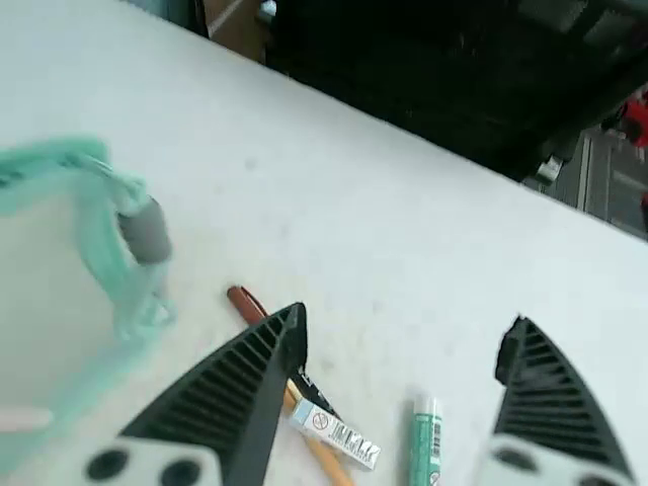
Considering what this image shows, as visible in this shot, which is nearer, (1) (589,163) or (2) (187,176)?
(2) (187,176)

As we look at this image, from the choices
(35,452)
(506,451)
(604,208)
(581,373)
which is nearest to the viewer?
(506,451)

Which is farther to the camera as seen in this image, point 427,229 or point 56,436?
point 427,229

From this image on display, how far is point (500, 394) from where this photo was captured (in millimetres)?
352

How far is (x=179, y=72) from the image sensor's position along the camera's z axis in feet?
1.48

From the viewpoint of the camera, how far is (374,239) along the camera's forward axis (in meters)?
0.40

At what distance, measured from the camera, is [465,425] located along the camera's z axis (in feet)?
1.10

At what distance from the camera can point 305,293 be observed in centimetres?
36.0

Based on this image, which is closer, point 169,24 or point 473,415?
point 473,415

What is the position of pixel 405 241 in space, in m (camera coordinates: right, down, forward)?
(0.063, -0.002, 0.404)

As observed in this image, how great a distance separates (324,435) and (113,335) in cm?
15.9

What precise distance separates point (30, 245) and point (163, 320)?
11.4 cm

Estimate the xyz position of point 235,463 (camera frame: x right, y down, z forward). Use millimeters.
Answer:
(-17, 38, 78)

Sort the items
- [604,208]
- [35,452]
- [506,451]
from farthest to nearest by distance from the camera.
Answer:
[604,208]
[35,452]
[506,451]

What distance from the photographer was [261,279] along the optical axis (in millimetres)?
358

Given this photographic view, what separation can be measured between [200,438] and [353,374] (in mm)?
265

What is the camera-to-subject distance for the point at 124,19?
1.546ft

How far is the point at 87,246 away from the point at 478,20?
15.50 inches

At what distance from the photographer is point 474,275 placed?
1.315 feet

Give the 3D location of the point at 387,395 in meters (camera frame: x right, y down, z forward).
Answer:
(0.039, 0.111, 0.334)

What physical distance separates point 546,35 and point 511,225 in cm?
17.4

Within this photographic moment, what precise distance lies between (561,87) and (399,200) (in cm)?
20.8

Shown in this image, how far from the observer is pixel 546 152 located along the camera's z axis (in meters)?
0.52
